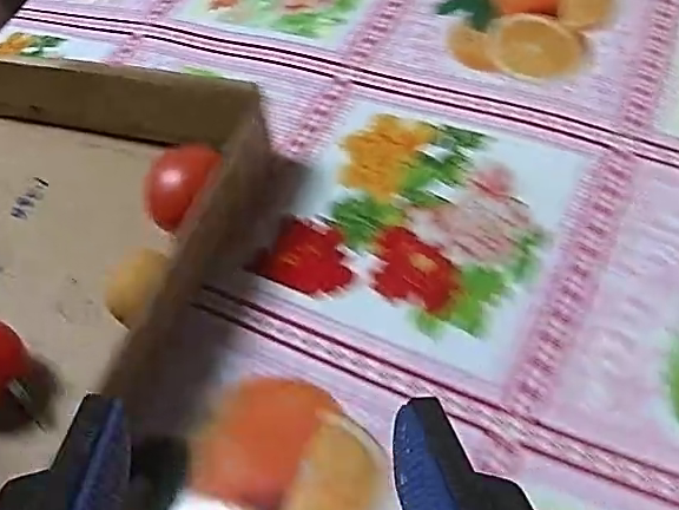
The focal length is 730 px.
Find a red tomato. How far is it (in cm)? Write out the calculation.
Position in the image: (180, 174)
Edges: (151, 217), (199, 144)
Apparent span = √((199 - 151)² + (217 - 144)²) = 87 px
Real span ≈ 3.2 cm
Depth = focal length × real span / apparent span = 730 × 3.2 / 87 = 26.9 cm
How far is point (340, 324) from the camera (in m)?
0.233
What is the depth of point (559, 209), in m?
0.238
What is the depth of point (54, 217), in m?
0.291
